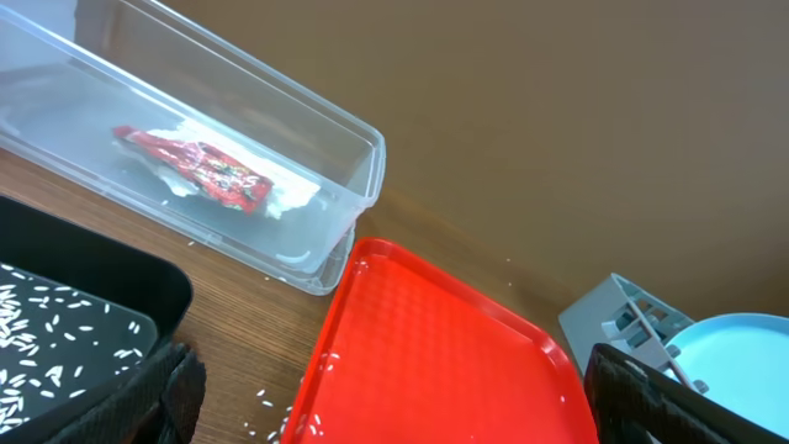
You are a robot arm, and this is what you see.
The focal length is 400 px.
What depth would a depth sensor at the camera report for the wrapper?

0.32 m

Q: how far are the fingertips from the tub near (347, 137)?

0.39 m

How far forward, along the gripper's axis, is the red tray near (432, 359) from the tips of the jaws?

0.21 m

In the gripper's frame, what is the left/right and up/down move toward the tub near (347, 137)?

left: 0.06 m; down: 0.04 m

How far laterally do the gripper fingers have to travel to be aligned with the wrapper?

left: 0.16 m

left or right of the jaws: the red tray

right

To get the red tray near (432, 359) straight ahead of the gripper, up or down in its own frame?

down

